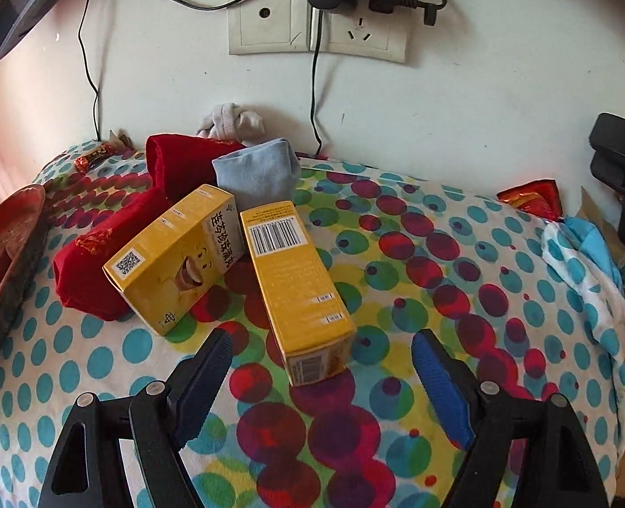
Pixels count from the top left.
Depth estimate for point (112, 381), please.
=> 12.1cm
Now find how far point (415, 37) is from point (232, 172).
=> 19.1cm
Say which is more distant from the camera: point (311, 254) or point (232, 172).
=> point (232, 172)
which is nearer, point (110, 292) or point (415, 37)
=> point (110, 292)
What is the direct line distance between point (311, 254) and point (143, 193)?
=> 15.0cm
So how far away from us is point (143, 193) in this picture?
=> 17.8cm
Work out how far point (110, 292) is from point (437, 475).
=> 21.4cm
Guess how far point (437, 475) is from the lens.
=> 9.2cm
